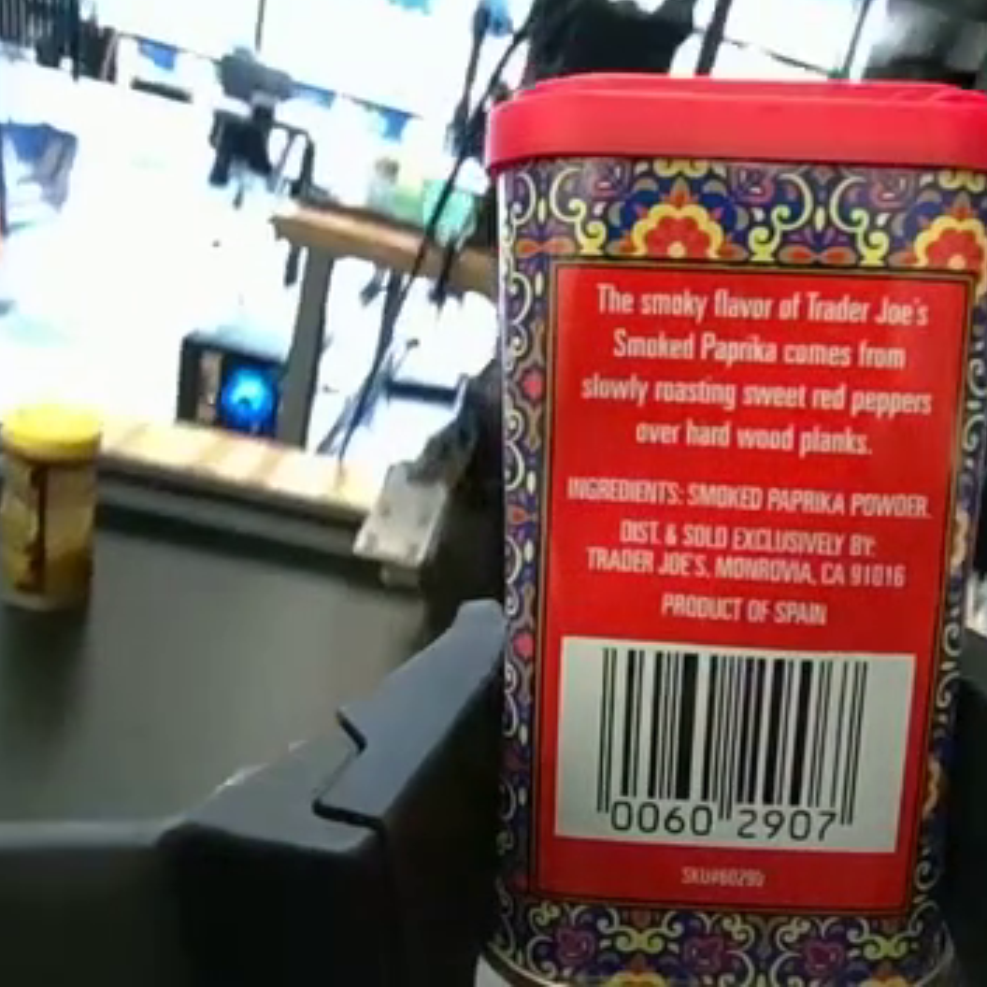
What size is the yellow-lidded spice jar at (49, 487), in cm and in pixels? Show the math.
Actual span ≈ 12.0 cm
Edges: (45, 607), (52, 405)
Apparent span = √((52 - 45)² + (607 - 405)²) = 202 px
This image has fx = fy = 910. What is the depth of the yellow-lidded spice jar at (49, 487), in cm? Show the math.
Depth = focal length · actual span / apparent span = 910 · 12.0 / 202 = 54.1 cm
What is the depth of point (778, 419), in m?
0.07
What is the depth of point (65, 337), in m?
3.11
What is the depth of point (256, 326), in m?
2.30
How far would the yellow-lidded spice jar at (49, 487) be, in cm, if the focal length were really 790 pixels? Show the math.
Depth = focal length · actual span / apparent span = 790 · 12.0 / 202 = 46.9 cm
